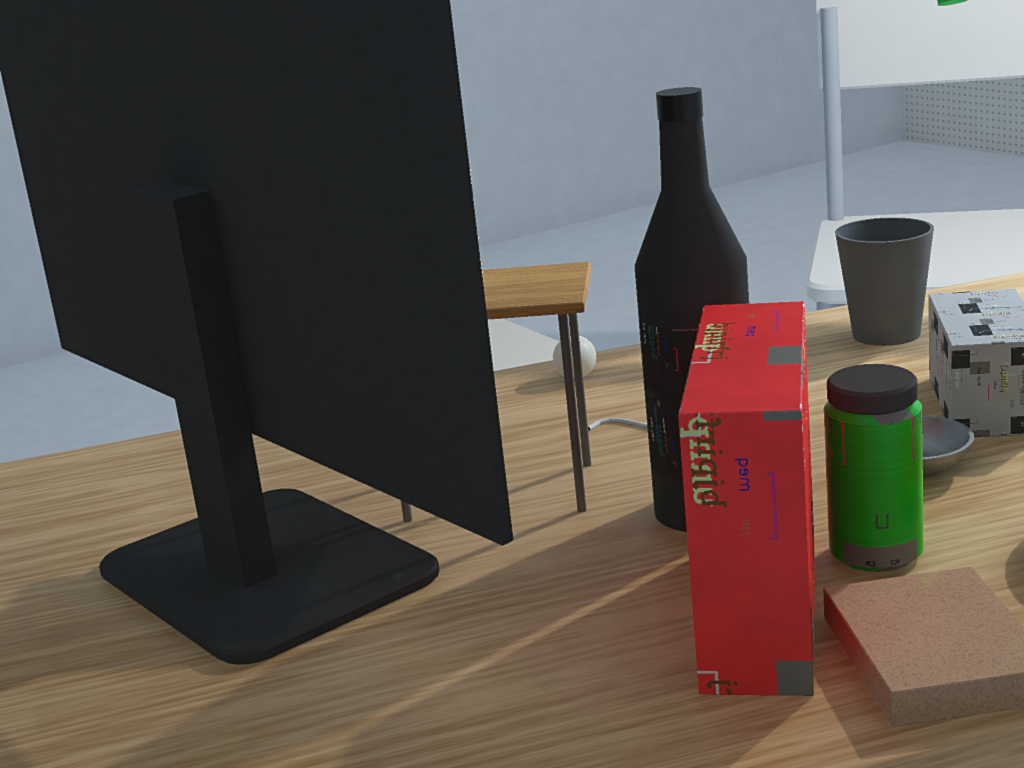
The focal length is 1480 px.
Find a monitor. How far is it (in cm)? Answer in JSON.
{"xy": [269, 283], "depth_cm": 90.6}
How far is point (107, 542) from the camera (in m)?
1.126
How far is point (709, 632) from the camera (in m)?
0.824
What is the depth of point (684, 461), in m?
0.791
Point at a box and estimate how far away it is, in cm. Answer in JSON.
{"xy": [750, 500], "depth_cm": 79.2}
